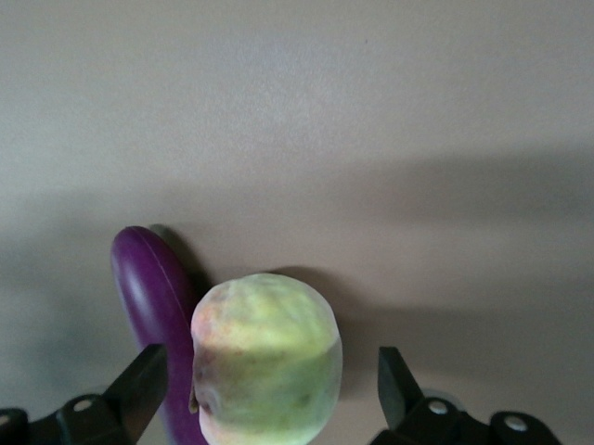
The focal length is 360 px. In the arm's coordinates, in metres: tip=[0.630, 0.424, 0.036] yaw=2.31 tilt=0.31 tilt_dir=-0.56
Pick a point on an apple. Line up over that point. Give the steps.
Apple: pixel (266, 365)
Spot straight below the gripper: (275, 354)
Error right in the image ≈ 0.007 m (measured in the arm's xy plane; from this camera angle, the point appears left of the landing spot)
Error up in the image ≈ 0.012 m (measured in the arm's xy plane; from this camera angle, the point appears below the landing spot)
Image right, in the arm's axes = (cos(yaw), sin(yaw)) = (cos(2.31), sin(2.31)) = (-0.674, 0.739)
Image up, in the arm's axes = (-sin(yaw), cos(yaw)) = (-0.739, -0.674)
Move = error right × image right + error up × image up = 0.007 × (-0.674, 0.739) + 0.012 × (-0.739, -0.674) = (-0.014, -0.003) m
New position = tip + move = (0.630, 0.424) + (-0.014, -0.003) = (0.616, 0.421) m
Distance to move = √((-0.014)² + (-0.003)²) = 0.014 m
Lined up before the move (within 0.02 m)? 0.014 < 0.02, so yes
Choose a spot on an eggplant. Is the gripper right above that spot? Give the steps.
Eggplant: pixel (160, 297)
Spot straight below the gripper: (275, 354)
Error right in the image ≈ -0.064 m
Error up in the image ≈ 0.019 m
Image right, in the arm's axes = (cos(yaw), sin(yaw)) = (cos(2.31), sin(2.31)) = (-0.674, 0.739)
Image up, in the arm's axes = (-sin(yaw), cos(yaw)) = (-0.739, -0.674)
Move = error right × image right + error up × image up = -0.064 × (-0.674, 0.739) + 0.019 × (-0.739, -0.674) = (0.029, -0.060) m
New position = tip + move = (0.630, 0.424) + (0.029, -0.060) = (0.659, 0.364) m
Distance to move = √(0.029² + (-0.060)²) = 0.067 m
Lined up (within 0.02 m)? 0.067 ≥ 0.02, so no
